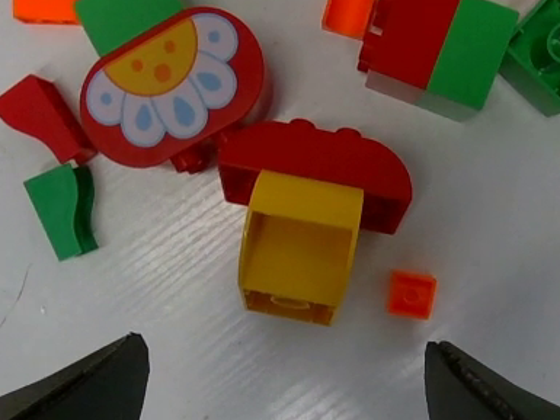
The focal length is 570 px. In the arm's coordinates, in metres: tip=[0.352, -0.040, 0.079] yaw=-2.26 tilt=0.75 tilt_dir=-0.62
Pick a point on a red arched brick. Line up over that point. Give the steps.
Red arched brick: pixel (316, 164)
Going straight down, the gripper lands at: (298, 318)
Offset right in the image: about 0.006 m
Offset up in the image: about 0.051 m
Image right, in the arm's axes = (cos(yaw), sin(yaw)) = (cos(-2.26), sin(-2.26)) = (-0.636, -0.772)
Image up, in the arm's axes = (-sin(yaw), cos(yaw)) = (0.772, -0.636)
Move = offset right * image right + offset up * image up = 0.006 * (-0.636, -0.772) + 0.051 * (0.772, -0.636) = (0.036, -0.037) m
Goal = tip + move = (0.352, -0.040) + (0.036, -0.037) = (0.388, -0.077) m
Length of the move = sqrt(0.036^2 + (-0.037)^2) = 0.052 m
Lined up to begin with (within 0.02 m)? 0.052 >= 0.02, so no
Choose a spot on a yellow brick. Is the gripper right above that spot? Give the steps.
Yellow brick: pixel (301, 243)
Going straight down, the gripper lands at: (298, 318)
Offset right in the image: about 0.002 m
Offset up in the image: about 0.028 m
Image right, in the arm's axes = (cos(yaw), sin(yaw)) = (cos(-2.26), sin(-2.26)) = (-0.636, -0.772)
Image up, in the arm's axes = (-sin(yaw), cos(yaw)) = (0.772, -0.636)
Move = offset right * image right + offset up * image up = 0.002 * (-0.636, -0.772) + 0.028 * (0.772, -0.636) = (0.020, -0.019) m
Goal = tip + move = (0.352, -0.040) + (0.020, -0.019) = (0.372, -0.059) m
Length of the move = sqrt(0.020^2 + (-0.019)^2) = 0.028 m
Lined up (within 0.02 m)? 0.028 >= 0.02, so no
